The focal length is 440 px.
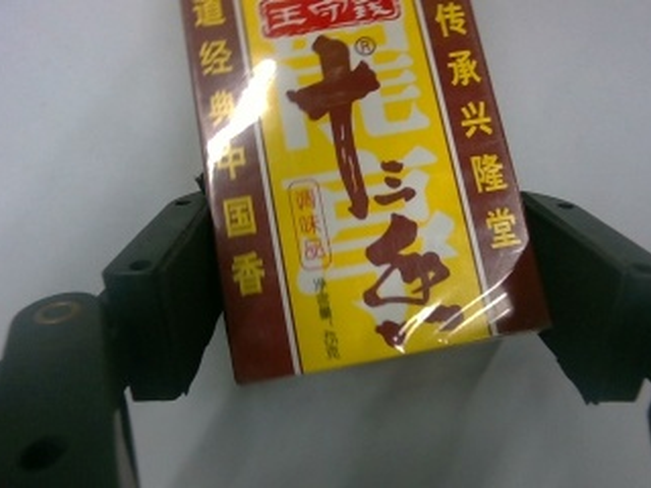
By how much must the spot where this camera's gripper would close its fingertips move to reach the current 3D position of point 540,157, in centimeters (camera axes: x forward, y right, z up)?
(0.1, 4.5, 1.7)

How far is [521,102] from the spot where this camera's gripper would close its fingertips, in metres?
0.053

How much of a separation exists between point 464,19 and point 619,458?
101 millimetres

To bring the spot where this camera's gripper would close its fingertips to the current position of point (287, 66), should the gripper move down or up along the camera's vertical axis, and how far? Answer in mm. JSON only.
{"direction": "up", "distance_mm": 28}

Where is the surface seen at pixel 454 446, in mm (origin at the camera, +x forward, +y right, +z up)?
(97, 29, -45)

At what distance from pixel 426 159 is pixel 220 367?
0.063 metres

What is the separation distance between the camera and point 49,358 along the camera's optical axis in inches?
2.03

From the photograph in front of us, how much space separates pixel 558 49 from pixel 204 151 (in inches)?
3.77

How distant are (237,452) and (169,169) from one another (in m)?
0.067

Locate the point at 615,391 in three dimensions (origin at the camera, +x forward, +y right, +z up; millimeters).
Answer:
(66, 44, -23)

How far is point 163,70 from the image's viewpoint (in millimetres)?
112

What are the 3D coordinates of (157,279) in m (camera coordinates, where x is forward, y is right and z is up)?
(0.062, -0.023, -0.005)

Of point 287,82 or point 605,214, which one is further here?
point 605,214

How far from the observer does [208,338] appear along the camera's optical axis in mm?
80

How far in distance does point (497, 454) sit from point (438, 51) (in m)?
0.087

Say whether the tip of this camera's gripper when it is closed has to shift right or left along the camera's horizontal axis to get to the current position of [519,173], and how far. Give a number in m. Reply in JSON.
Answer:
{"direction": "right", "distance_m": 0.040}

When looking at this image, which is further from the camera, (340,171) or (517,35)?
(517,35)

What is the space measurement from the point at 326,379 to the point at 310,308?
1.29 inches

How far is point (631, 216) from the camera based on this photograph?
10.6 cm

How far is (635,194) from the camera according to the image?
0.350 ft

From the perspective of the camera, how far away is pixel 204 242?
0.253 ft

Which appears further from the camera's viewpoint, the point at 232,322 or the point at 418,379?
the point at 418,379

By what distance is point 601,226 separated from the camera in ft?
0.234

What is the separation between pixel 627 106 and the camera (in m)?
0.110

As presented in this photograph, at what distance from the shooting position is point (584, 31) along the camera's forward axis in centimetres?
11.4
